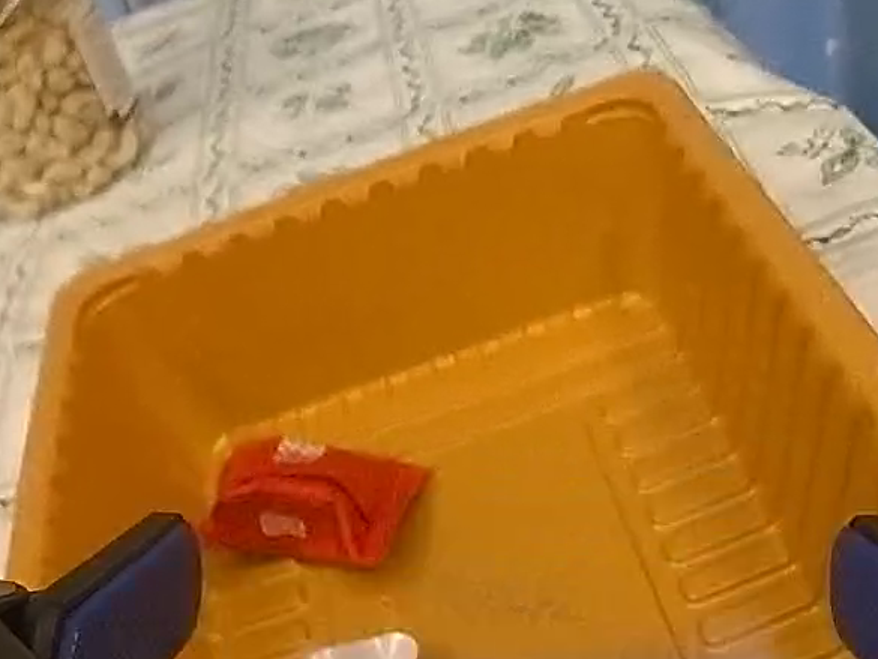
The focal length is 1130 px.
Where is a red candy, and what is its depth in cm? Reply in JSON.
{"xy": [308, 500], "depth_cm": 30.4}
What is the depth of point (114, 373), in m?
0.337
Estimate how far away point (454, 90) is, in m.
0.515
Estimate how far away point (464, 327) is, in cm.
36.9
